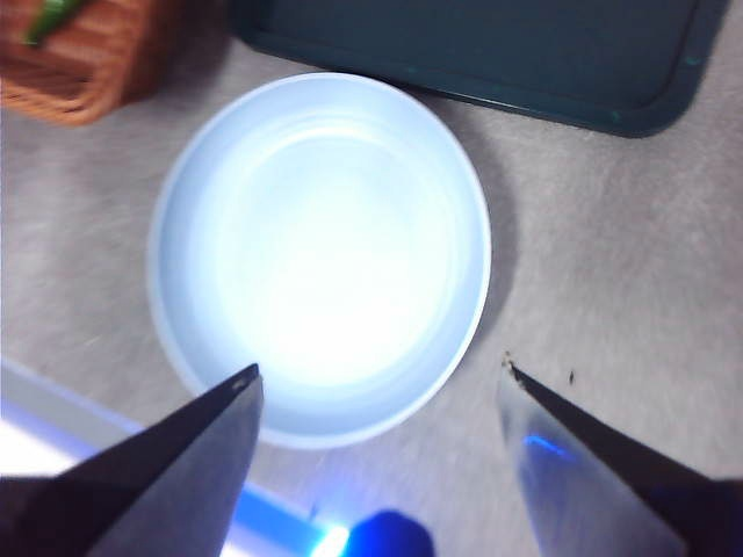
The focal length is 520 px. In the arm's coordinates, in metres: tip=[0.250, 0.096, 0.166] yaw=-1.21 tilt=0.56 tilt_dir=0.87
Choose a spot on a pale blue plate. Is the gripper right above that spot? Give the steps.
Pale blue plate: at (187, 337)
Where the gripper would land: (455, 357)
Gap right in the image: about -0.169 m
Gap up in the image: about 0.008 m
Image right, in the arm's axes = (cos(yaw), sin(yaw)) = (cos(-1.21), sin(-1.21)) = (0.353, -0.936)
Image up, in the arm's axes = (-sin(yaw), cos(yaw)) = (0.936, 0.353)
Move = gap right * image right + gap up * image up = -0.169 * (0.353, -0.936) + 0.008 * (0.936, 0.353) = (-0.052, 0.161) m
Target = tip + move = (0.250, 0.096) + (-0.052, 0.161) = (0.198, 0.257) m
Length of the move = sqrt((-0.052)^2 + 0.161^2) = 0.169 m
Lined up (within 0.02 m)? 0.169 >= 0.02, so no
